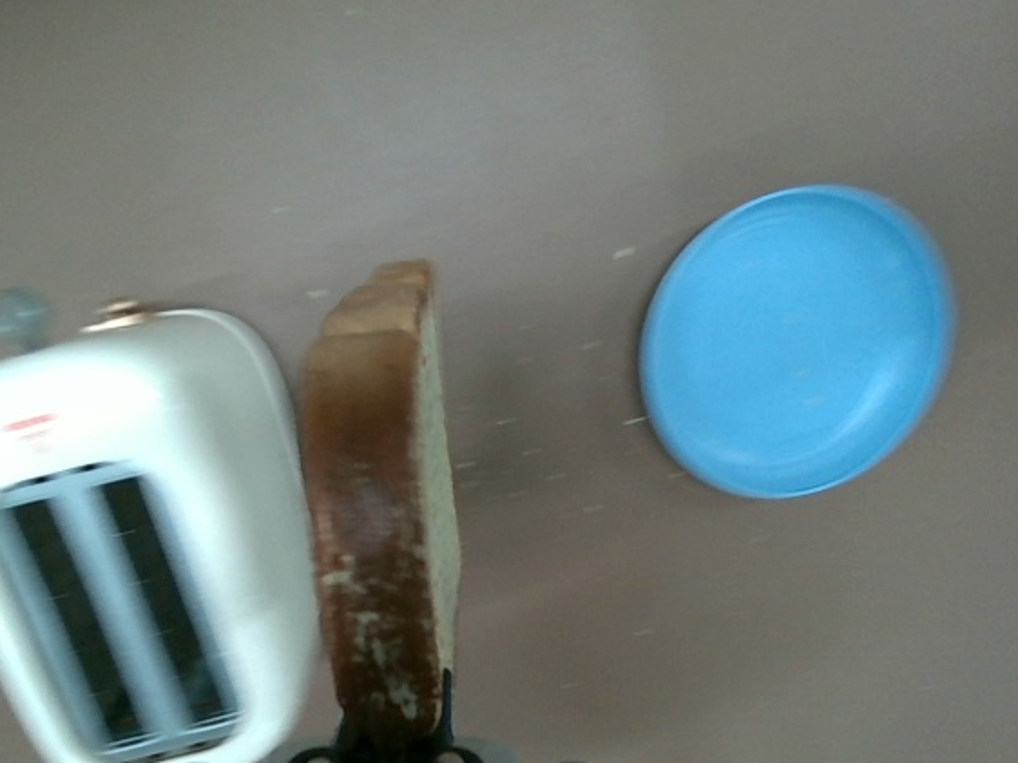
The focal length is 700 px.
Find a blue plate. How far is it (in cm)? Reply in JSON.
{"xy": [797, 330], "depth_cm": 46.4}
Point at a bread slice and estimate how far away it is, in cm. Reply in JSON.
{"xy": [375, 461], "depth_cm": 11.1}
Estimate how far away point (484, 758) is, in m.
0.127
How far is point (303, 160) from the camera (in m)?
0.426
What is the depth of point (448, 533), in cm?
17.1
